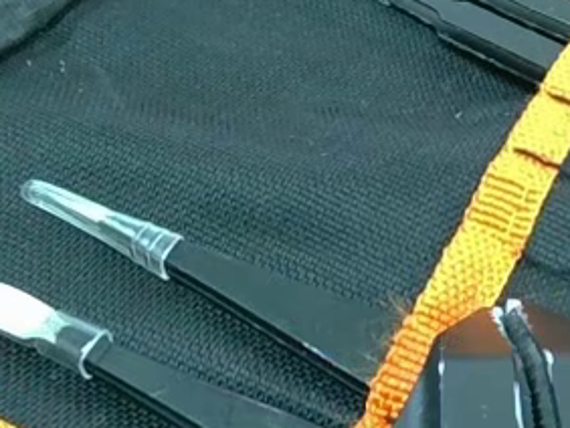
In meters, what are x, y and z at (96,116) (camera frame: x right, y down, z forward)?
(-0.029, -0.015, 0.135)

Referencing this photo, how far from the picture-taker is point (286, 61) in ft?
0.468

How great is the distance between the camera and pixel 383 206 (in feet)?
0.386

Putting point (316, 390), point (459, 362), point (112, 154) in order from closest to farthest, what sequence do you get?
point (459, 362), point (316, 390), point (112, 154)

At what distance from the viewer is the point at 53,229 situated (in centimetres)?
12.0

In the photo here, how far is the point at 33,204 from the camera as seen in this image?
0.123 m

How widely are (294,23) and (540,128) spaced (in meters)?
0.049

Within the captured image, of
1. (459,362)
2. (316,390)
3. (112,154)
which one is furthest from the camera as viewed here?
(112,154)

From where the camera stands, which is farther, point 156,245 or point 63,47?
point 63,47

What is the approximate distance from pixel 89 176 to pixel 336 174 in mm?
36

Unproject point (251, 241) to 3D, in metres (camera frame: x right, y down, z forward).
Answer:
(-0.004, 0.004, 0.117)

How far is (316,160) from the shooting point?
0.125m

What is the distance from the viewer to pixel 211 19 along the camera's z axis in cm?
15.0

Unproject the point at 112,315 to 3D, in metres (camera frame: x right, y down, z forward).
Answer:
(-0.023, 0.014, 0.112)

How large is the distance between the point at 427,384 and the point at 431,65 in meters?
0.079

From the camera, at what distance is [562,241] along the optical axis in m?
0.111

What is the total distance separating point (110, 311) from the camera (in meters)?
0.112

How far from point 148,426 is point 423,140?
0.195 feet

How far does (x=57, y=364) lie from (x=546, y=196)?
7.1 cm

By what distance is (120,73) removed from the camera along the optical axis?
0.141 m

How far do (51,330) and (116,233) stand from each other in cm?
1.6

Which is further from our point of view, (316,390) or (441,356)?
(316,390)

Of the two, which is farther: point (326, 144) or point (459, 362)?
point (326, 144)
